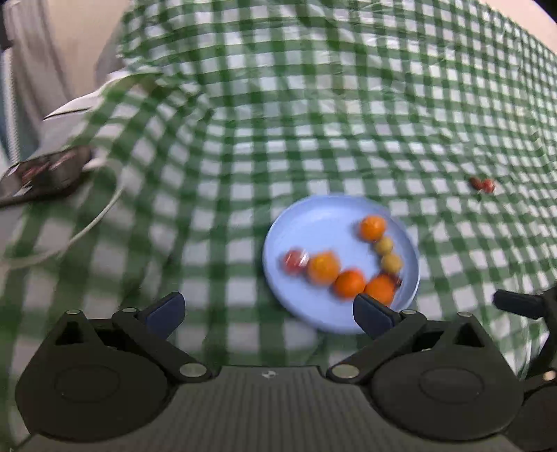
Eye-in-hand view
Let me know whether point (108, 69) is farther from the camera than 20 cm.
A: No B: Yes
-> B
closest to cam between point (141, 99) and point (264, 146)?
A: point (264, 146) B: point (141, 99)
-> B
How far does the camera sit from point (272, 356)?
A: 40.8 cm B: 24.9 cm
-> B
